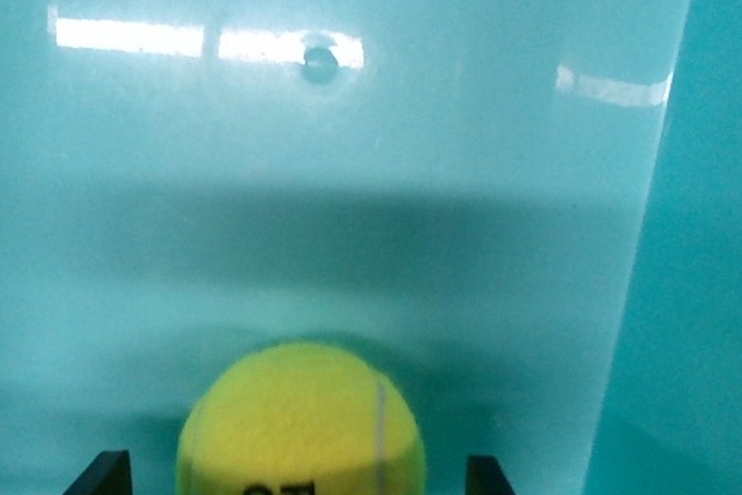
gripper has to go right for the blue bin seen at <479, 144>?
yes

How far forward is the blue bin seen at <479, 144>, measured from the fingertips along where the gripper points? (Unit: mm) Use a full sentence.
Ignoring sideways offset, the blue bin seen at <479, 144> is ahead of the fingertips along the approach axis by 26 mm.

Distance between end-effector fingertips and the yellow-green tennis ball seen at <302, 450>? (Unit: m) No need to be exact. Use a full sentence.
Right now, the yellow-green tennis ball seen at <302, 450> is 0.03 m from the gripper tips.

